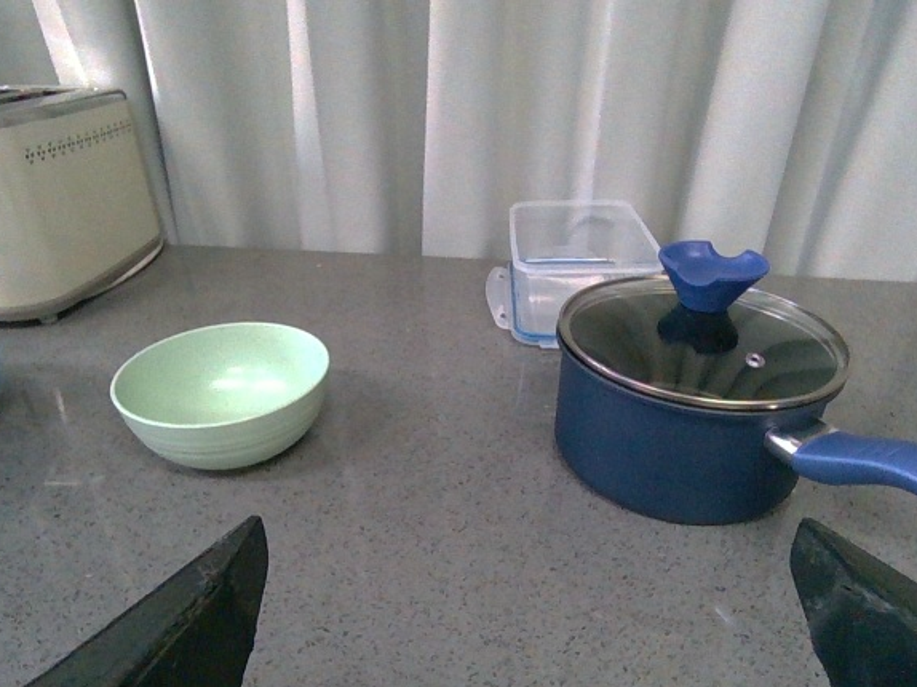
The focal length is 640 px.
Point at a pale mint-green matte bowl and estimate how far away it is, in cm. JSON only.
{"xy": [218, 395], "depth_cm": 46.4}
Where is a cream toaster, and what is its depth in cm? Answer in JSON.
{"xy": [55, 211], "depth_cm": 57.8}
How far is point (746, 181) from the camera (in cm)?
67.5
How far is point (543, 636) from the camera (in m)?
0.304
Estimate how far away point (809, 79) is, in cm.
64.1
